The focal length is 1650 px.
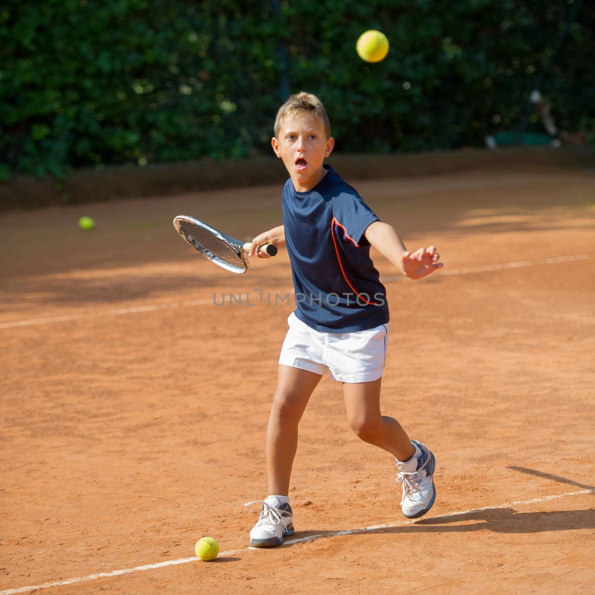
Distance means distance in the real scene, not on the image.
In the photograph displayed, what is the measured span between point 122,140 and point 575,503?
21985 millimetres

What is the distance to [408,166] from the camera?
31.0 meters

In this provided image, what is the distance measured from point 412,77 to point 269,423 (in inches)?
996

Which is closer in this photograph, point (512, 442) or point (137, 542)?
point (137, 542)

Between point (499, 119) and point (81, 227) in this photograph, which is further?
point (499, 119)

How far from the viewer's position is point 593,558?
5387 mm

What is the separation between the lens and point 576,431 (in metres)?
7.85

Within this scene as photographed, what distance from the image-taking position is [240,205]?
80.8 ft

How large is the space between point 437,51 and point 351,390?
88.1 feet

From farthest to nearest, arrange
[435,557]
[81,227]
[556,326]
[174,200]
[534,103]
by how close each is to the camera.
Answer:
1. [534,103]
2. [174,200]
3. [81,227]
4. [556,326]
5. [435,557]

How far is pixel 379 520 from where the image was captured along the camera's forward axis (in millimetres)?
6258

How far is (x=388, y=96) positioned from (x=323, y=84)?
72.7 inches

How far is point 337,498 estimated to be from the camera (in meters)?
6.68

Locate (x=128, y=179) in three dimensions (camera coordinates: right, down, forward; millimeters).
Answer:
(-2751, -1916, 26859)

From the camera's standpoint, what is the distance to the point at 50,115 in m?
27.2

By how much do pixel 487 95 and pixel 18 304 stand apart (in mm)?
21340

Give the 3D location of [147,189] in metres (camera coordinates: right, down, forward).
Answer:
(-2.47, -1.77, 27.17)

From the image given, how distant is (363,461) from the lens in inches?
294

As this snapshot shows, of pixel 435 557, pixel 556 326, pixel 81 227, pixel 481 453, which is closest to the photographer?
pixel 435 557

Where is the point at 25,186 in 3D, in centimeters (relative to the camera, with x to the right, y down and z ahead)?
(-417, -170, 2530)

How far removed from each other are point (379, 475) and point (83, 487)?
1277mm

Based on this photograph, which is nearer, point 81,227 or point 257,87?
point 81,227

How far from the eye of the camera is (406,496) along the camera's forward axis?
6.27 meters
